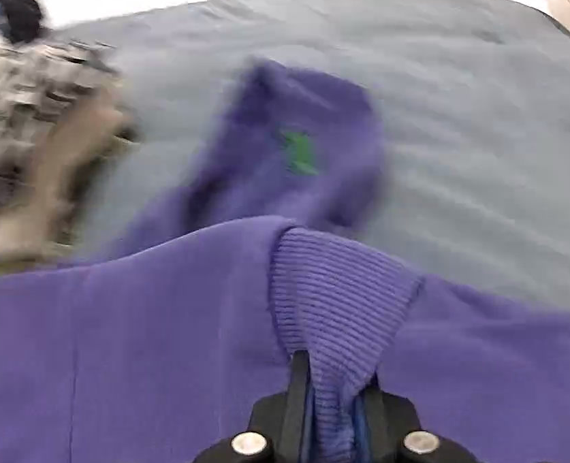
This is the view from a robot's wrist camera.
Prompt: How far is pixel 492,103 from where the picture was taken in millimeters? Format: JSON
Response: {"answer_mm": 477}

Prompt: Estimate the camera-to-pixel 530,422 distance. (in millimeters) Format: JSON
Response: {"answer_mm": 204}

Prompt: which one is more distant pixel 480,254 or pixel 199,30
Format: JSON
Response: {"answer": "pixel 199,30"}

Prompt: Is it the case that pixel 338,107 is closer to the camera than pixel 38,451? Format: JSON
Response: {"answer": false}

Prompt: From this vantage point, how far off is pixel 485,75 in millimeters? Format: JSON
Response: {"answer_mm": 529}

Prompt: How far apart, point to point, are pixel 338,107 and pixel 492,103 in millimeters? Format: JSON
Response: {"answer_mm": 225}

